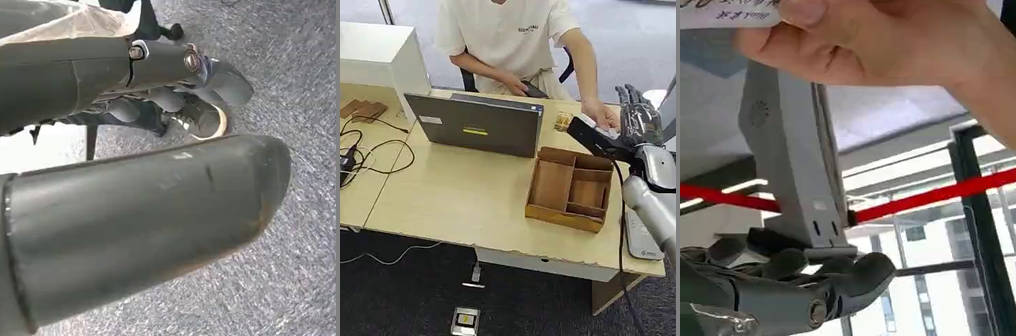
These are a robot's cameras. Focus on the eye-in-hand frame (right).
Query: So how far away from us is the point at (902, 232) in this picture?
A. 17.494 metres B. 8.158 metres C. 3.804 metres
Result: C
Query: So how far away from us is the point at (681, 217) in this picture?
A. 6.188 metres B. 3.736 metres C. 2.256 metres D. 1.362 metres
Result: B
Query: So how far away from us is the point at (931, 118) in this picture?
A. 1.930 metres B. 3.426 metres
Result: B
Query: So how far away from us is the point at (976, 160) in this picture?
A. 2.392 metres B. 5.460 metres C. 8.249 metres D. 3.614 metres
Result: D
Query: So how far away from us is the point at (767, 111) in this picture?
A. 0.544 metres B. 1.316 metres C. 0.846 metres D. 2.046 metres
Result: B
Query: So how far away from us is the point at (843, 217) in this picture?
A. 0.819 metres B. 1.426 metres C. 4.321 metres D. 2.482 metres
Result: B
